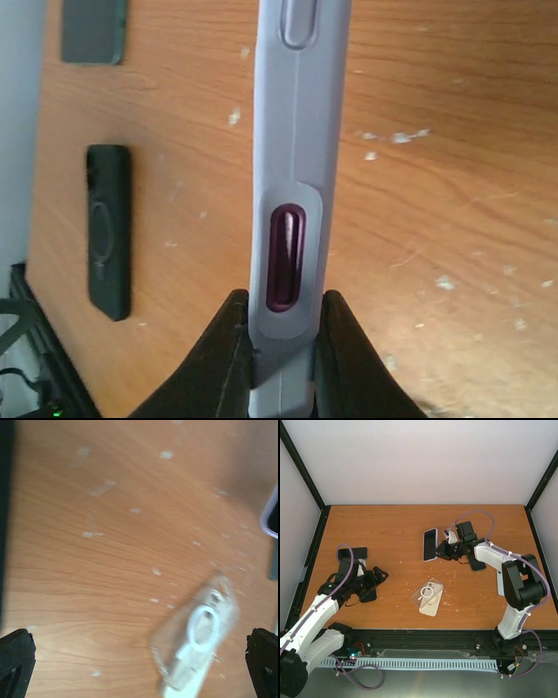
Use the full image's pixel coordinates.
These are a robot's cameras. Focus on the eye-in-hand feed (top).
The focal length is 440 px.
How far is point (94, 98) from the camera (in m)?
0.43
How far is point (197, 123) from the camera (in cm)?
29.3
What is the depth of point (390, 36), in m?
0.18
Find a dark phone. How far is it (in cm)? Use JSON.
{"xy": [94, 22], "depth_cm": 40.8}
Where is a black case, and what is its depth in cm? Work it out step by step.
Location: (108, 230)
Edge pixels: (108, 144), (108, 317)
Span in the image = 317 - 144 = 173 px
Real span ≈ 15.0 cm
Depth = focal length · real span / span in the image = 440 · 15.0 / 173 = 38.2 cm
